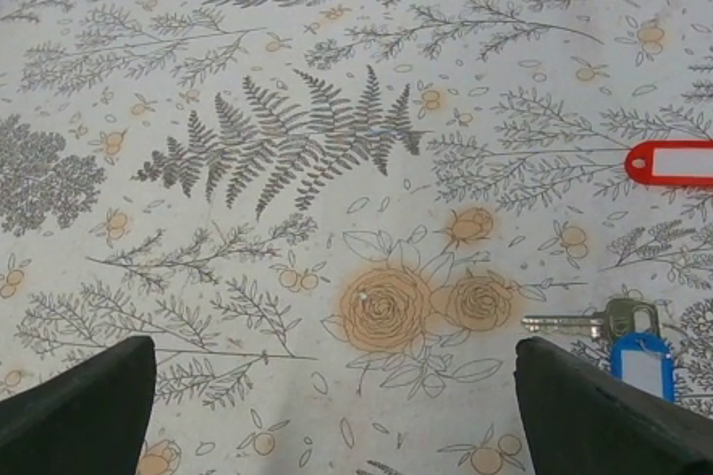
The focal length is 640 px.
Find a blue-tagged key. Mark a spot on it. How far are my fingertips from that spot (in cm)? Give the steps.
Where the fingertips would meet: pixel (334, 354), depth ≈ 14.9 cm
Blue-tagged key: pixel (642, 357), depth ≈ 24.4 cm
Ahead = object depth − fingertip depth = 24.4 − 14.9 = 9.5 cm
Right of the fingertips ≈ 11.9 cm
Down from the fingertips ≈ 1.3 cm
Distance = √(ahead² + right² + down²) = √(9.5² + 11.9² + 1.3²) = 15.3 cm
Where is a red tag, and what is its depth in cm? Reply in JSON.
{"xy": [689, 162], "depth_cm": 28.0}
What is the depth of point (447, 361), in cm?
26.2
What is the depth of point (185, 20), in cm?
40.4
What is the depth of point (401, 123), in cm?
32.8
